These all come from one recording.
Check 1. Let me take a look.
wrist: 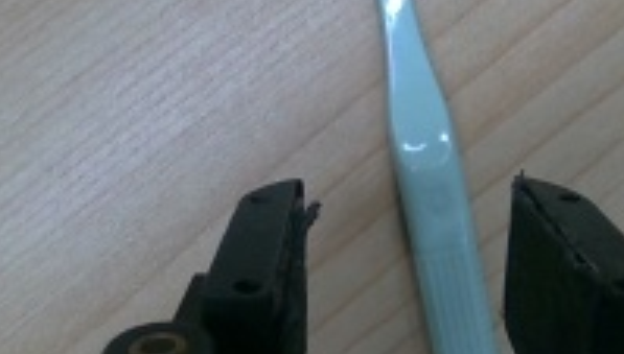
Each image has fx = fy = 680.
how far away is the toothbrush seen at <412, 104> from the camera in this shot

13.3 centimeters

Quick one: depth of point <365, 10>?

13.6 centimeters

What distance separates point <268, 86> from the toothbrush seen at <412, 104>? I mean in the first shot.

2.9 centimeters

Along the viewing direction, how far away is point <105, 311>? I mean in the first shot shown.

14.5 centimeters

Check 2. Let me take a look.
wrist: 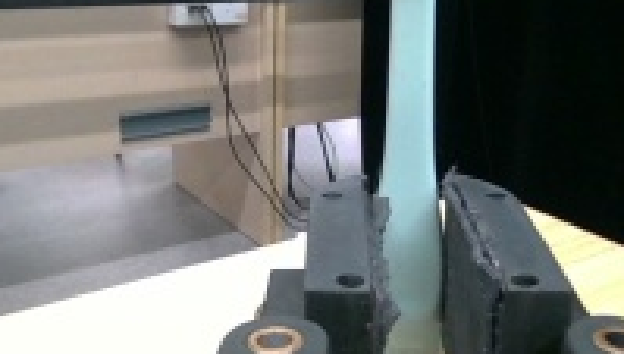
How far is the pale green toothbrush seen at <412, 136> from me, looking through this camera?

10.5 centimeters

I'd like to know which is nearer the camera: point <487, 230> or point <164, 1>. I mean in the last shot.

Point <487, 230>

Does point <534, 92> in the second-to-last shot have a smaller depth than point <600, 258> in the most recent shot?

Yes

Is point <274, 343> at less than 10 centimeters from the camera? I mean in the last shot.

Yes

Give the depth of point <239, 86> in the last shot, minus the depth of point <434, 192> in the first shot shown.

149.2 centimeters

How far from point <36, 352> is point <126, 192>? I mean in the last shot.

180.9 centimeters

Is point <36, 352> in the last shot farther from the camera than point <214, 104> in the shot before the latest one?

Yes

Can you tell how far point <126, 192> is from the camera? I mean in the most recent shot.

210.6 centimeters

